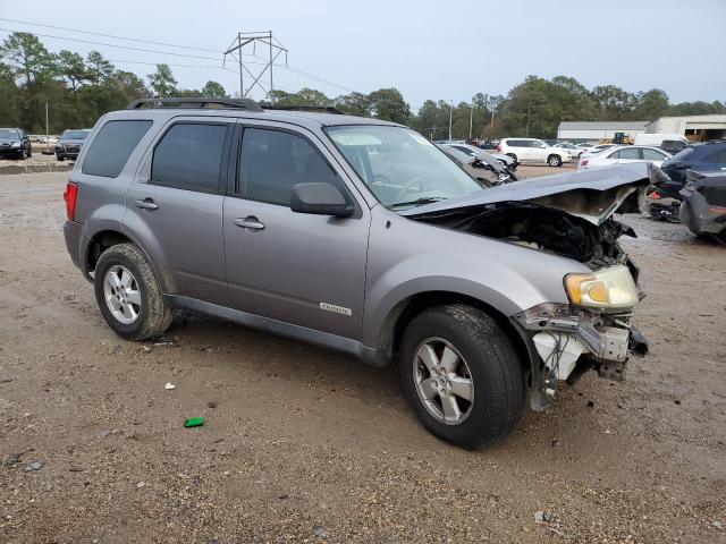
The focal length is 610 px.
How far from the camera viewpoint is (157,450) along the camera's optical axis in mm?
3383

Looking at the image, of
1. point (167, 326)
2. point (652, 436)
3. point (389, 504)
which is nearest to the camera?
point (389, 504)

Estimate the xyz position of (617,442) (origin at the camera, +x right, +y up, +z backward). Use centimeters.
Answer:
(149, -100, -356)

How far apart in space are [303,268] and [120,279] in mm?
1938

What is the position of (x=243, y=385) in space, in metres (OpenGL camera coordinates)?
(-0.83, -0.79, -4.23)

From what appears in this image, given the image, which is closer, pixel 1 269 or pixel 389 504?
pixel 389 504

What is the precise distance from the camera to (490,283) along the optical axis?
3154 mm

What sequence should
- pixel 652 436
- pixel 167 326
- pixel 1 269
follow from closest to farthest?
1. pixel 652 436
2. pixel 167 326
3. pixel 1 269

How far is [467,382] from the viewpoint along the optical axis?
3.30m

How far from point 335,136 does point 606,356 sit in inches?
84.0

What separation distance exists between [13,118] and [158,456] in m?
88.1

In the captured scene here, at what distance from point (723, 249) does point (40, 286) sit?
9.67 meters

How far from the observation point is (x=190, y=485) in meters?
3.06

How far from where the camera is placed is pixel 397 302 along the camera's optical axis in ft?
11.4

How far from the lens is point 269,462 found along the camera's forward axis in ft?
10.7

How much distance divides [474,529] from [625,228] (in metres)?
2.22

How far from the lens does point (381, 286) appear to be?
351cm

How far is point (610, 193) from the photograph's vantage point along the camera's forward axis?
3.29m

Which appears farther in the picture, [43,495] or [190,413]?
[190,413]

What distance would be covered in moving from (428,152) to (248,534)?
3020 mm

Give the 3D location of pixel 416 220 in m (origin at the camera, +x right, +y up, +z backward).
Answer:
(0.31, 0.30, -3.54)

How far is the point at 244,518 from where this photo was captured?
282cm

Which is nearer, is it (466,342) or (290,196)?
(466,342)
